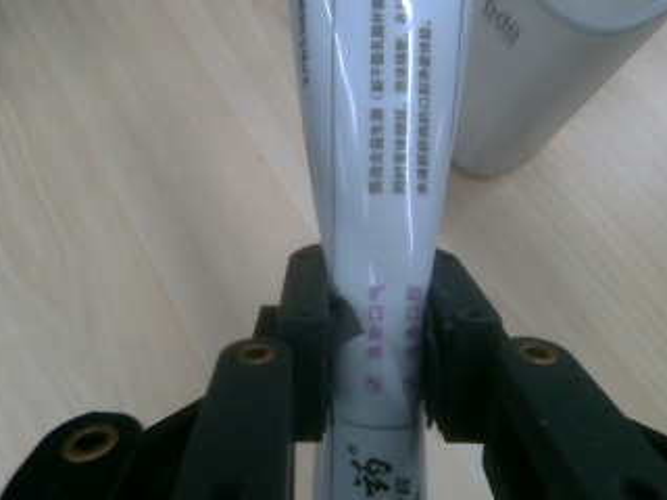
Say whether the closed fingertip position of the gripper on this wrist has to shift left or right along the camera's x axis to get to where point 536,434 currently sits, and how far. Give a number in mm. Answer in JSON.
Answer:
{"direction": "right", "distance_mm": 18}

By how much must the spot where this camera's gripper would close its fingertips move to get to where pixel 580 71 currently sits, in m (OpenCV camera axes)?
(0.096, -0.081, 0.076)

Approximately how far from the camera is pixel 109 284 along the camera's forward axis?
0.739 ft

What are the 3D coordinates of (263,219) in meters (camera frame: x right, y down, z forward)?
(-0.038, -0.016, 0.245)

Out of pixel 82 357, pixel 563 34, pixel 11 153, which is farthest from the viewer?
pixel 11 153

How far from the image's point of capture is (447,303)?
0.263ft

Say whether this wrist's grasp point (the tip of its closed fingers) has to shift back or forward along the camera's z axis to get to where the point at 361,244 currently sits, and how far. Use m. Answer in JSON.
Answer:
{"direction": "back", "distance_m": 0.031}

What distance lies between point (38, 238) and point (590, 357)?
294 mm

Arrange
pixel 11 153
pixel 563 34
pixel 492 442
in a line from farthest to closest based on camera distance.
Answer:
pixel 11 153 > pixel 563 34 > pixel 492 442

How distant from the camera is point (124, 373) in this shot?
21.2 centimetres

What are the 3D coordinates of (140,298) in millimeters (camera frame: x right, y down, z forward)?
(-96, 24, 225)

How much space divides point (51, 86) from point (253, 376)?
0.272 meters

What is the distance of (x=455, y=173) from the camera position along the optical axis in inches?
10.54

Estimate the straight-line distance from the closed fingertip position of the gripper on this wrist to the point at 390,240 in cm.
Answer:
3.3

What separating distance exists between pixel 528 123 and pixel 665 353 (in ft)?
0.478

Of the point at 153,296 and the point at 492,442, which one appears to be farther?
the point at 153,296

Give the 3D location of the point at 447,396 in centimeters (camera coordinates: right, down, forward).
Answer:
(1.9, 2.5, 7.7)

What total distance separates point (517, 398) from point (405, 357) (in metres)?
0.025

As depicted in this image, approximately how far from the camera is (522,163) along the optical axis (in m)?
0.273

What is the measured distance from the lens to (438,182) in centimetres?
8.1

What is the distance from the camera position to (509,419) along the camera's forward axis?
0.224 feet

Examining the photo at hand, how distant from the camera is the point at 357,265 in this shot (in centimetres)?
8.2

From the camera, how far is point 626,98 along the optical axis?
303 millimetres

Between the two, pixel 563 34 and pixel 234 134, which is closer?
pixel 563 34

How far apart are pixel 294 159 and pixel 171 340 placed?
0.118 meters

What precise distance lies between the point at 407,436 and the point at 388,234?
0.039 metres

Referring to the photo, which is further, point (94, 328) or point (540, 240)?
point (540, 240)
